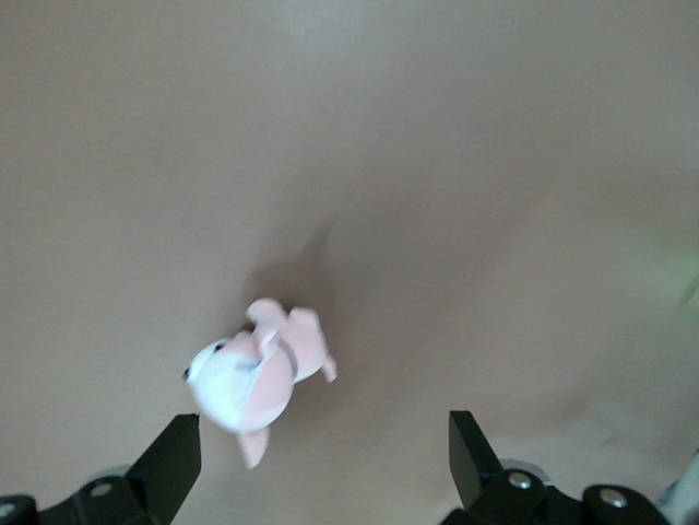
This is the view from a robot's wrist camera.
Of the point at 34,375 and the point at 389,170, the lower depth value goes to the point at 389,170.
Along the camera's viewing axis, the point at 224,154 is fifty centimetres out.
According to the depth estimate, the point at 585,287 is fifty-nine centimetres from the camera.
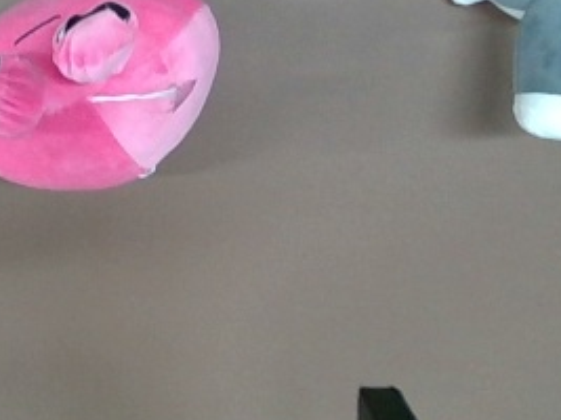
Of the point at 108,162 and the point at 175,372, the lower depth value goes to the point at 108,162.
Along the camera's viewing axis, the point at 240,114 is sixty-four centimetres out.
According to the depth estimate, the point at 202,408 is seventy-two centimetres from the camera.
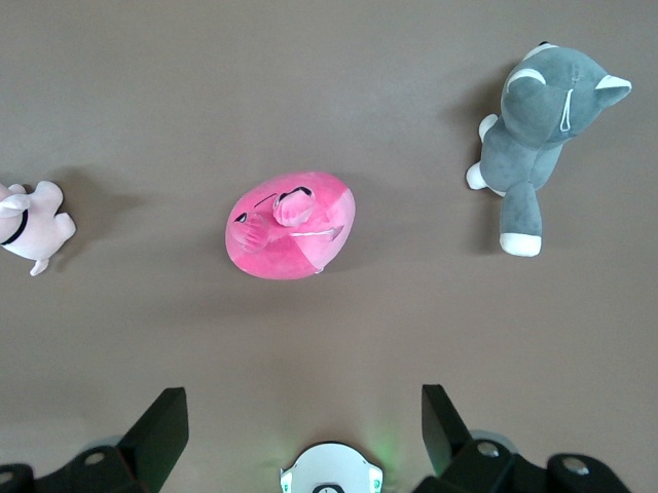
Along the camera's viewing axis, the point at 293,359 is sixty-nine centimetres out.
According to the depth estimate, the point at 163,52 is fifty-nine centimetres from the camera.
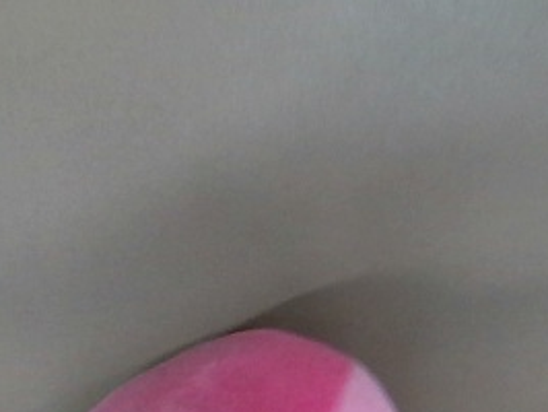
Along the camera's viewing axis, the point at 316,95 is thirty-five centimetres out.
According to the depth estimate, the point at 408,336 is thirty-six centimetres from the camera.
